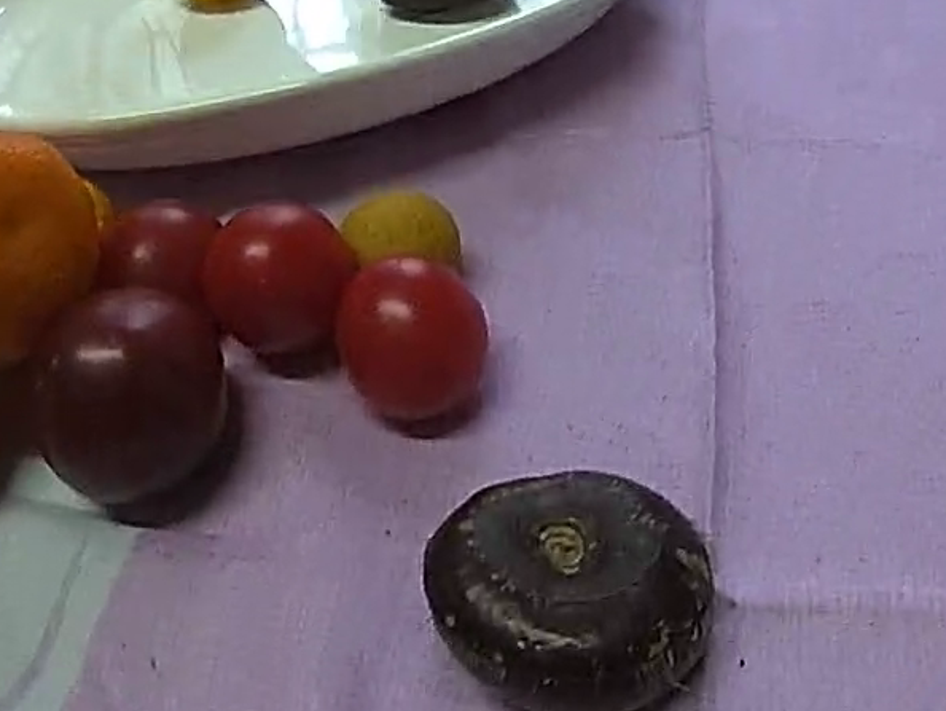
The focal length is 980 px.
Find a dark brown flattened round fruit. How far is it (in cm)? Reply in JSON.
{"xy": [569, 593], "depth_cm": 13.5}
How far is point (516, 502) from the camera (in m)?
0.148
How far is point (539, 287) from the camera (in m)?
0.202
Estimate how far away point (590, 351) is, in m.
0.189
